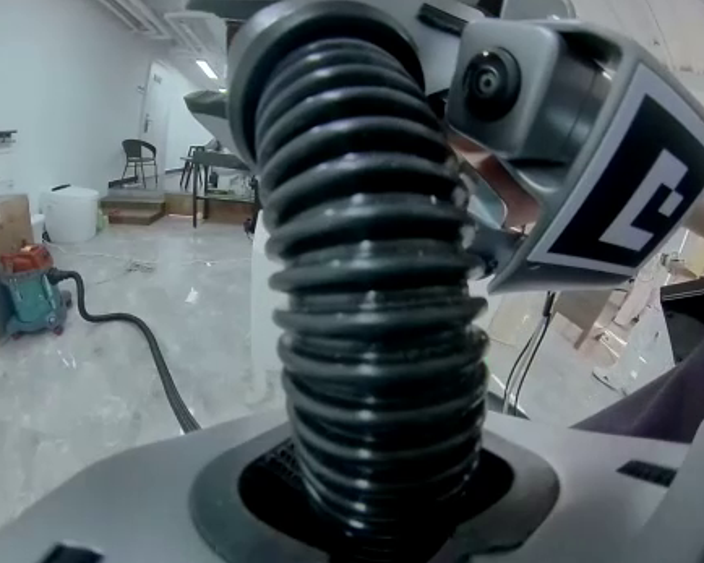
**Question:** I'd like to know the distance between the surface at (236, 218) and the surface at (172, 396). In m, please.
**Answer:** 2.770 m

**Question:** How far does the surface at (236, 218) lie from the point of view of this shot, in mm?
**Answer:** 3117 mm

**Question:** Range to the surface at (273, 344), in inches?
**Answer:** 41.5 in

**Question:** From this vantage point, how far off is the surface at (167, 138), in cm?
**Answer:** 400.6 cm

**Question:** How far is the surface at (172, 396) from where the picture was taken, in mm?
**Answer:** 825 mm

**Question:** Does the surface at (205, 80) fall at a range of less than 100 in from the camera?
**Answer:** no

